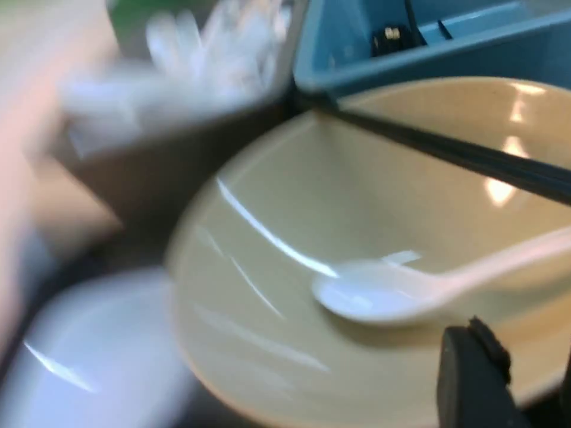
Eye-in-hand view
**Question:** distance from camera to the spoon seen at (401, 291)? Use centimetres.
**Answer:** 30.3

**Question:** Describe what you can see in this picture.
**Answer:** A white spoon rests in a shiny beige bowl, with a blue container behind it, a dark box holding crumpled whitish material, and a blurry white object at the lower left.

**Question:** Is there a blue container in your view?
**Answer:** Yes, there is.

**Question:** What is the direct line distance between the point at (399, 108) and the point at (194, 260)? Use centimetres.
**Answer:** 15.4

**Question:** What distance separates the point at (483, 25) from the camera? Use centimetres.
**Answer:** 53.7

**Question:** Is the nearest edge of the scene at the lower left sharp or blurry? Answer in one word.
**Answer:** Blurry

